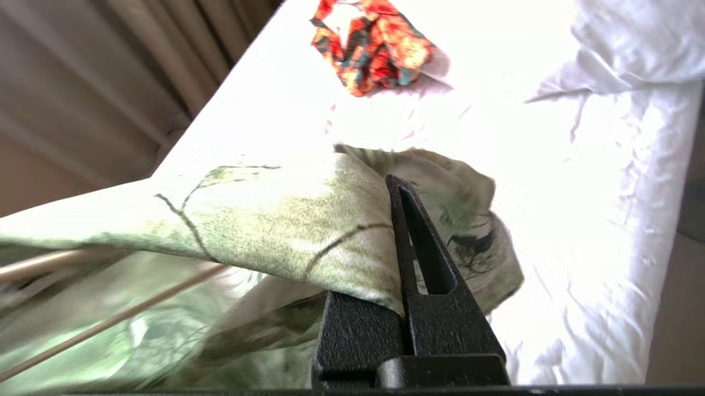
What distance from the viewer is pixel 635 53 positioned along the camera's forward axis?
747mm

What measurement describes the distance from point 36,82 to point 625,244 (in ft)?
6.706

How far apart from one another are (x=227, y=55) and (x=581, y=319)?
1860 mm

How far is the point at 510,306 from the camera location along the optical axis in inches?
26.57

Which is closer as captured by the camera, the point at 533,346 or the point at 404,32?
the point at 533,346

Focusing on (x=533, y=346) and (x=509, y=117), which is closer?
(x=533, y=346)

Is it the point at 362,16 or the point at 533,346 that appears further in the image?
the point at 362,16

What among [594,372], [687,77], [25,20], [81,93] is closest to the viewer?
[594,372]

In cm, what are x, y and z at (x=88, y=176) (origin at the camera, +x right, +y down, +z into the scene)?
(-124.3, -10.8, 165.7)

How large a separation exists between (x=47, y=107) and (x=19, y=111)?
0.312ft

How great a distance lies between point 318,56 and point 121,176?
1434mm

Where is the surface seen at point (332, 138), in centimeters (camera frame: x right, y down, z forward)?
(-5.1, -15.6, 91.1)

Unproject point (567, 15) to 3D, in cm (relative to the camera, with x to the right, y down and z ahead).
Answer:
(44.8, -38.3, 72.6)

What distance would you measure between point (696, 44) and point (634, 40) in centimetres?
12.6

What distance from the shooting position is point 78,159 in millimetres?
1642

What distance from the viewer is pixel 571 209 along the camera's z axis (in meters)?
0.738

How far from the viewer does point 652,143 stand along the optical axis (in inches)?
30.54

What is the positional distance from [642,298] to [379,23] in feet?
2.721

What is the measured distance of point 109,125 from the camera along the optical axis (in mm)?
1714

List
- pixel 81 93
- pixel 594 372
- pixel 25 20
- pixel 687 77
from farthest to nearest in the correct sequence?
pixel 81 93 > pixel 25 20 > pixel 687 77 > pixel 594 372

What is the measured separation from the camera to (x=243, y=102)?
3.298ft

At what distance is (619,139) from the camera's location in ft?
2.590

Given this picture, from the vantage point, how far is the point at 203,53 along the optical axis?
1.713 metres
